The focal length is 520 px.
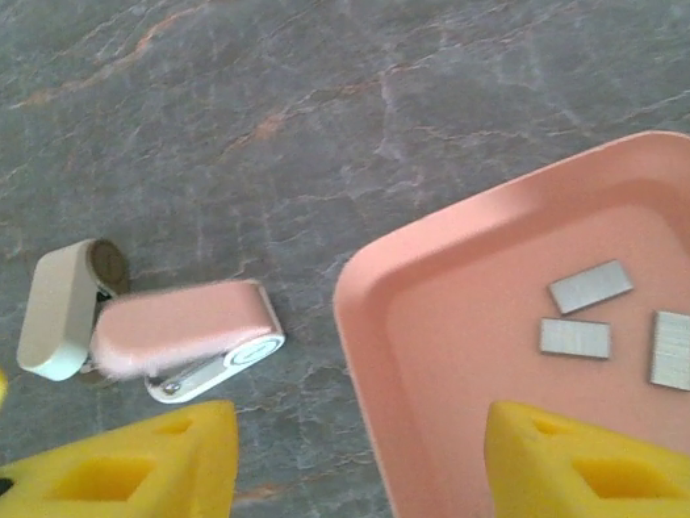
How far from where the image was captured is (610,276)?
184 millimetres

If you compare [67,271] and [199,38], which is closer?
[67,271]

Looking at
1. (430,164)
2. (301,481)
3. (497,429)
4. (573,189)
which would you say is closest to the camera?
(497,429)

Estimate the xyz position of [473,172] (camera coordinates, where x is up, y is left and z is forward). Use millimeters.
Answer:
(37, -56, 219)

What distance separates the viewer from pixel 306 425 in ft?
0.689

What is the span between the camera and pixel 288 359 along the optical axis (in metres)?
0.220

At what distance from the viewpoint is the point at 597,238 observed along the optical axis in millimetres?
193

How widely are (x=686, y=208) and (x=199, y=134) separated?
0.736 ft

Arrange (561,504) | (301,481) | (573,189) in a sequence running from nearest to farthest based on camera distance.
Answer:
(561,504)
(573,189)
(301,481)

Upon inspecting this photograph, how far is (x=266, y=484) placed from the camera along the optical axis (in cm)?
20.8

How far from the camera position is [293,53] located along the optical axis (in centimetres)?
26.8

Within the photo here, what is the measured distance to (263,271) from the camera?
0.236 metres

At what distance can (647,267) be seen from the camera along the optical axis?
0.185 meters

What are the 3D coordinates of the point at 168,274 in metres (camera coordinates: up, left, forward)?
(-0.007, 0.085, 0.251)

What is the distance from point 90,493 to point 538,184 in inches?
5.86

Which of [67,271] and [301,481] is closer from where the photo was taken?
[301,481]

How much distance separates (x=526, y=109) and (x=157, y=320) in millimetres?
174

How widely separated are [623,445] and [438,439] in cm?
12.5

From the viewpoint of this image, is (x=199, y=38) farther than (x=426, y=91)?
Yes

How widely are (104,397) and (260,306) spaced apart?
9.4cm

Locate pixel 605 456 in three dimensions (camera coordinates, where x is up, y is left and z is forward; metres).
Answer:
(-0.027, -0.036, 0.071)

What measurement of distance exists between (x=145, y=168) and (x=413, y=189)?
0.147m

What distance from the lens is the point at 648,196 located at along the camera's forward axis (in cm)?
18.5
